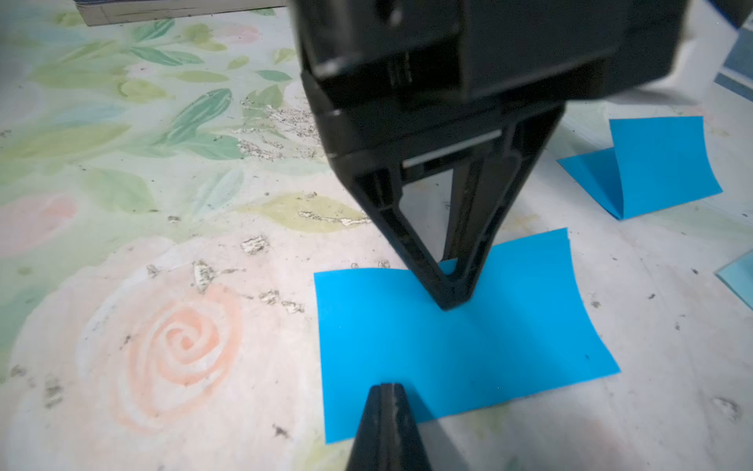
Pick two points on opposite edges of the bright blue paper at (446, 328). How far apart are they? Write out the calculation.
Actual size ≈ 12.4 cm
Opposite edges: (321, 358), (580, 298)
Size in pixels = √((580 - 321)² + (358 - 298)²) = 266 px
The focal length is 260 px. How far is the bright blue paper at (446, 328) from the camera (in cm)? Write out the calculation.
Distance from the camera = focal length × actual size / size in pixels = 260 × 12.4 / 266 = 12.1 cm
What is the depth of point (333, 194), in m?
0.152
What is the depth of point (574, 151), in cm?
20.8
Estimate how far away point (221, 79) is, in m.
0.199
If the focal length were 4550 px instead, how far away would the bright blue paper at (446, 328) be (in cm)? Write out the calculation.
Distance from the camera = focal length × actual size / size in pixels = 4550 × 12.4 / 266 = 212.1 cm
